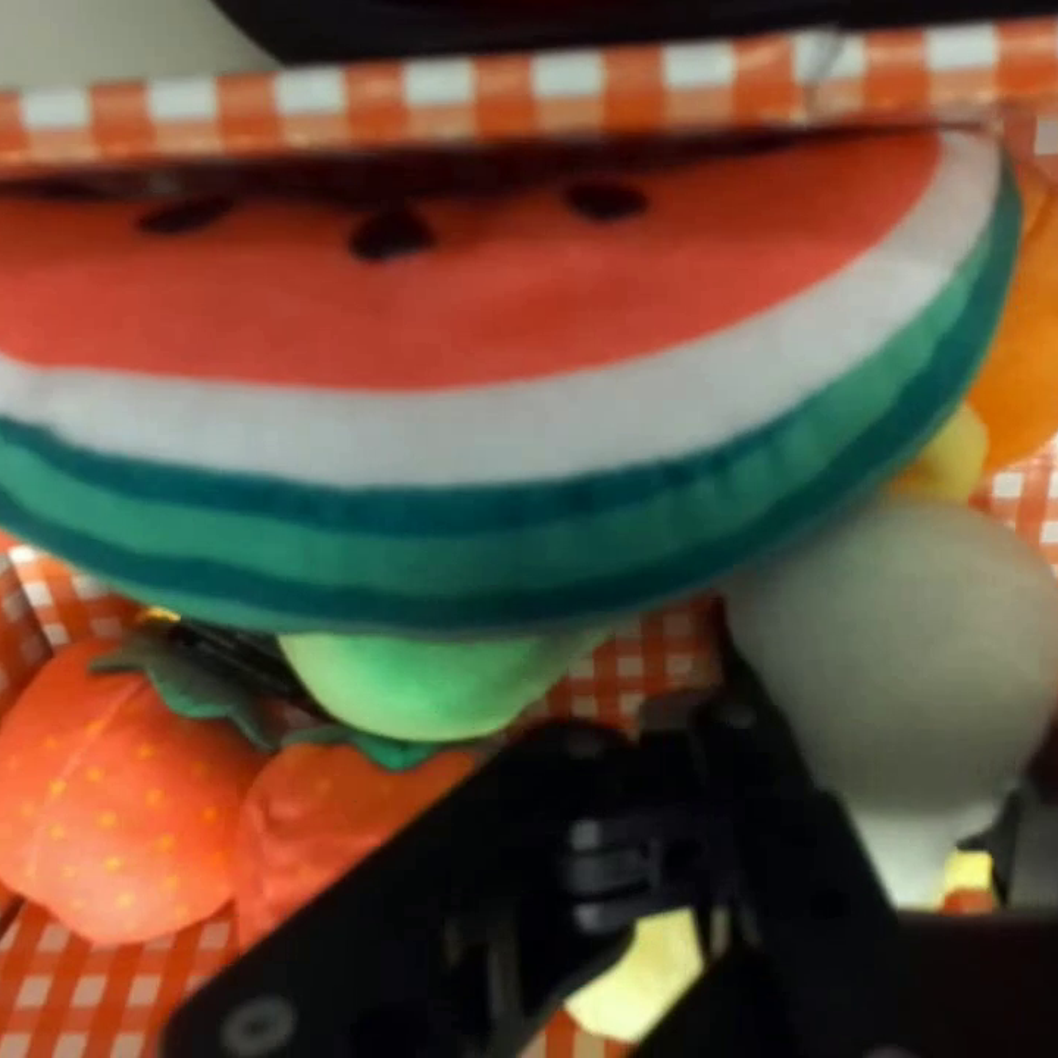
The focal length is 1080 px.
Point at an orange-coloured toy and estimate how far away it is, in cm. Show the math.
Location: (116, 781)
Endpoints: (47, 906), (182, 717)
Span in pixels = sqrt((182 - 47)^2 + (906 - 717)^2) = 232 px
Real span: about 4.2 cm
Distance from the camera = focal length * real span / span in pixels = 1080 * 4.2 / 232 = 19.6 cm
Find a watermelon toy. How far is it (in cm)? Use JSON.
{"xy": [462, 416], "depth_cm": 10.0}
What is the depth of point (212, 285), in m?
0.105
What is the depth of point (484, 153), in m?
0.122
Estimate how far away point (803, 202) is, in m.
0.107
